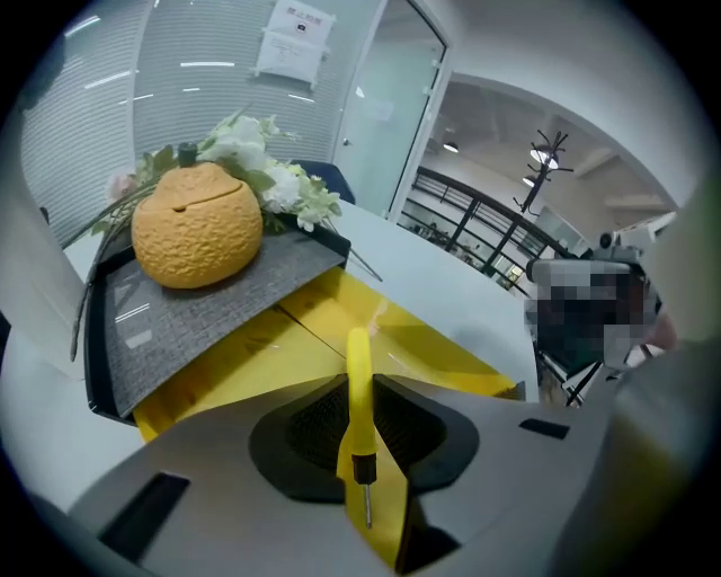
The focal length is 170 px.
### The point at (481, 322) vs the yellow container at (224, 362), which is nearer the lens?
The yellow container at (224, 362), by the look of it.

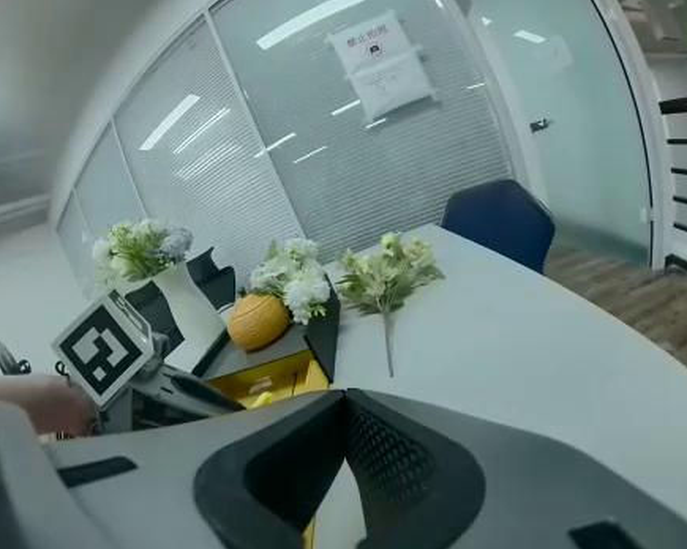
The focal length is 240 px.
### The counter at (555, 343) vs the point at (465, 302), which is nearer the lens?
The counter at (555, 343), by the look of it.

